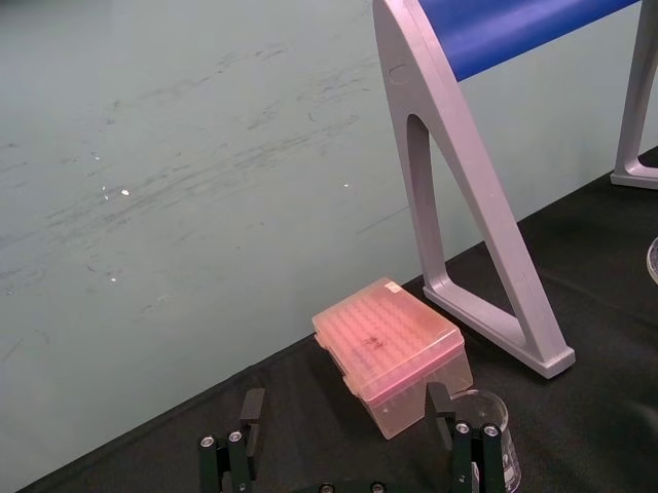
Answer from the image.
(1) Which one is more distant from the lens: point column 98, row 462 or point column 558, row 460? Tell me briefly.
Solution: My answer is point column 98, row 462.
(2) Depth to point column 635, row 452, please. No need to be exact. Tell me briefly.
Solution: I'd estimate 0.21 metres.
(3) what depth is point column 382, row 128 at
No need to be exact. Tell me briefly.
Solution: 0.70 metres, roughly.
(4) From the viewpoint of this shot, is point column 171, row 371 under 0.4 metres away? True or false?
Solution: false
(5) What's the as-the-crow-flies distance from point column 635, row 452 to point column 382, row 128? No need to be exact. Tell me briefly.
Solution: Close to 0.59 metres.
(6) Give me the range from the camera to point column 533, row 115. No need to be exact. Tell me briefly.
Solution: Somewhere near 0.78 metres.
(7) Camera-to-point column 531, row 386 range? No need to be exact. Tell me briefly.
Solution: Approximately 0.27 metres.
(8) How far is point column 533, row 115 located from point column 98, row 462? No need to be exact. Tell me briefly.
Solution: Looks like 0.86 metres.
